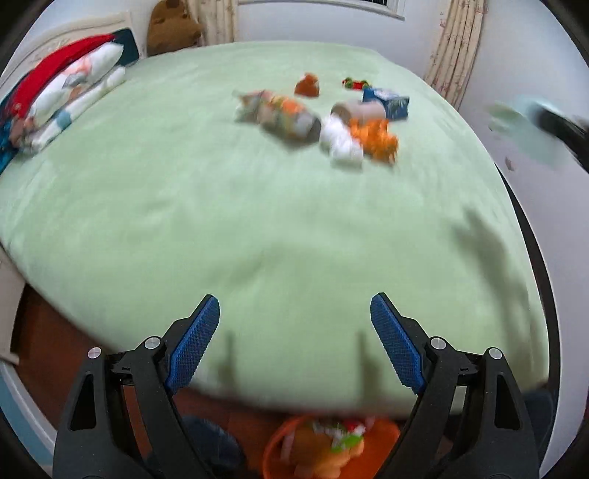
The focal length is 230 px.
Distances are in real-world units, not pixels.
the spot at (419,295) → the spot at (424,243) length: 5.3 centimeters
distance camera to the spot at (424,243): 18.3 centimeters
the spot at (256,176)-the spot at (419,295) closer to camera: the spot at (419,295)
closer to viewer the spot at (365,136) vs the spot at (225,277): the spot at (225,277)
